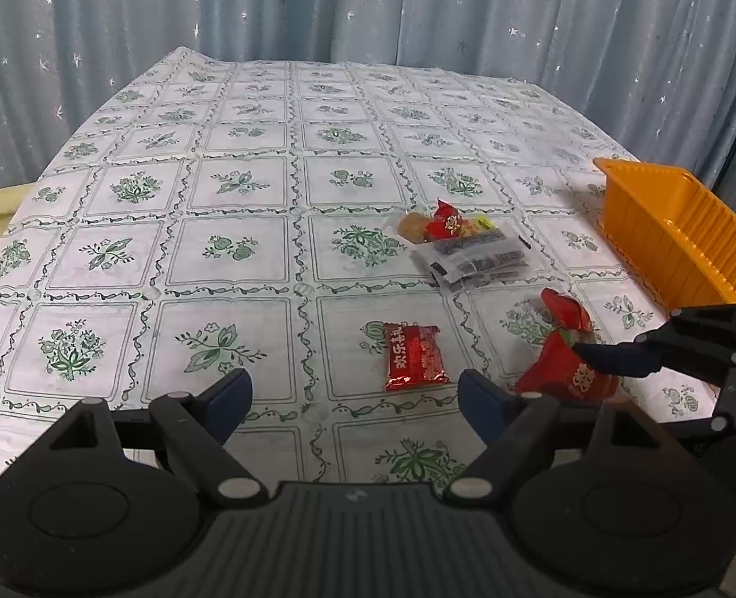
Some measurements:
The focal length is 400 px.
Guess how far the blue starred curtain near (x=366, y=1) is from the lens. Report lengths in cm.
Approx. 58.4 cm
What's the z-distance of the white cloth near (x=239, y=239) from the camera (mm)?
Approx. 281 mm
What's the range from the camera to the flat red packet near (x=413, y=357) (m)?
Approx. 0.214 m
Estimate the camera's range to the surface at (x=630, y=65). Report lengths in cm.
Approx. 72.2 cm
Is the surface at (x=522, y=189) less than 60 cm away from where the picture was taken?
Yes
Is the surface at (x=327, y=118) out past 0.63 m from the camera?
No
